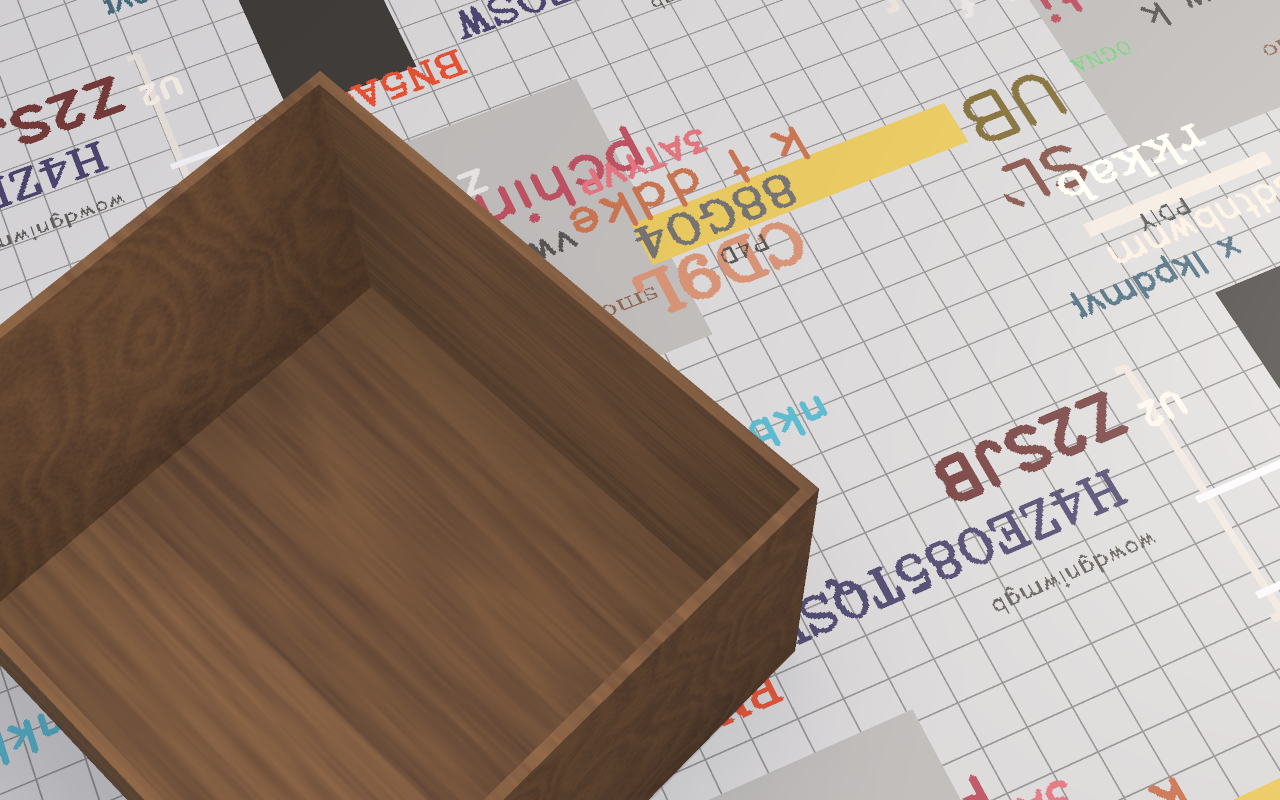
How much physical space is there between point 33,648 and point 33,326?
85 millimetres

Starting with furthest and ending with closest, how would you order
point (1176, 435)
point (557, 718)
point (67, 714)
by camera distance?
1. point (1176, 435)
2. point (557, 718)
3. point (67, 714)

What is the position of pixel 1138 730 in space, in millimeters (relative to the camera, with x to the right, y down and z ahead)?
(105, 70, 433)

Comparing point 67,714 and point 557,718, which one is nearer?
point 67,714

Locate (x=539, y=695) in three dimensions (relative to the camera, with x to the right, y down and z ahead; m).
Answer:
(-0.021, 0.062, 0.435)

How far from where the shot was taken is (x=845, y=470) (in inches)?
18.17

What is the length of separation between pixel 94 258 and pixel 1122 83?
0.844 ft

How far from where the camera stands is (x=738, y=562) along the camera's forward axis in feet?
1.19

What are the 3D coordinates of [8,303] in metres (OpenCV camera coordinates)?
(-0.149, -0.023, 0.485)

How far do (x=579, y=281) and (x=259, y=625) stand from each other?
0.11 metres

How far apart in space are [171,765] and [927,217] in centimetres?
21.5

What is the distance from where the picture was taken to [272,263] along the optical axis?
1.449ft

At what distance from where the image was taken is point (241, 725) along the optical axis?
43.3 centimetres

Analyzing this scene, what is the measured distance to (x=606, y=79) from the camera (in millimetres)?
512

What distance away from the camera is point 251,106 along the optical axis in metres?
0.51

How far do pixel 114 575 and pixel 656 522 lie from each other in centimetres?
11.9

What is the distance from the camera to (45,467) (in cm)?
42.6

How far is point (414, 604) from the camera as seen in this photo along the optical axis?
1.459 feet

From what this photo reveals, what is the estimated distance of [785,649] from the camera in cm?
43.4

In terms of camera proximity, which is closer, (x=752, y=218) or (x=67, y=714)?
(x=67, y=714)

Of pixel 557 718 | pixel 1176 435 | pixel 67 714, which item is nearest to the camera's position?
pixel 67 714

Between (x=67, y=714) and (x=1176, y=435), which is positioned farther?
(x=1176, y=435)

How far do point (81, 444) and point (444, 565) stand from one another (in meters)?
0.08
